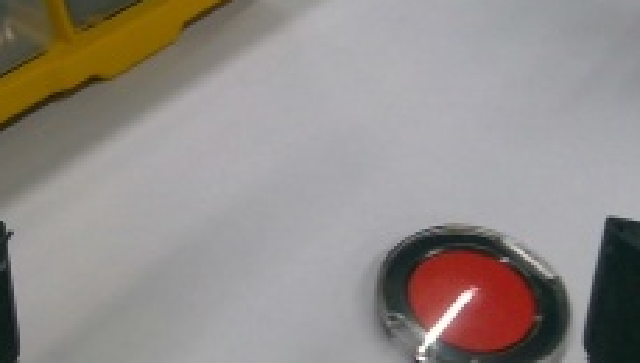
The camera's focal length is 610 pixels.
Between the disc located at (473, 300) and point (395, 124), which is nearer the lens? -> disc located at (473, 300)
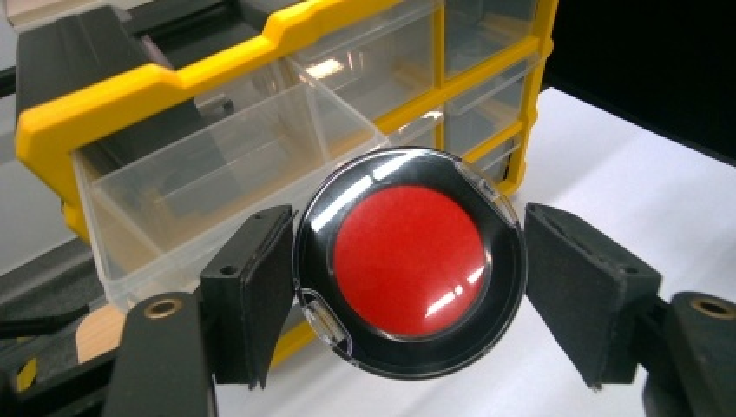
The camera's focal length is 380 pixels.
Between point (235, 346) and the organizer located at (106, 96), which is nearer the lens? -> point (235, 346)
